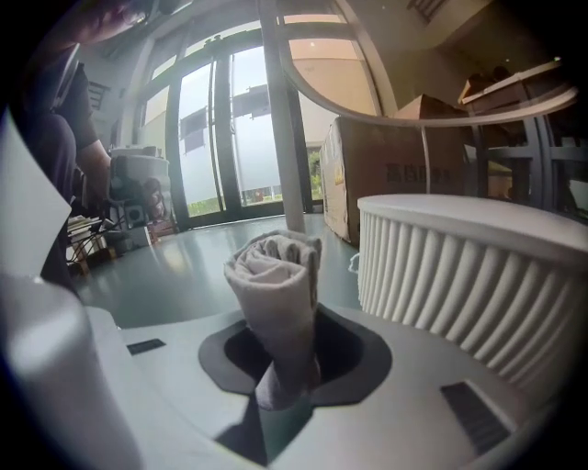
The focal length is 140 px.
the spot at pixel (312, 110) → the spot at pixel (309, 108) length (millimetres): 45
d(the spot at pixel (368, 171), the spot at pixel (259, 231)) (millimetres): 765
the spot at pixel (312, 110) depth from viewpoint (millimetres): 1193
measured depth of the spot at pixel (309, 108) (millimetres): 1187
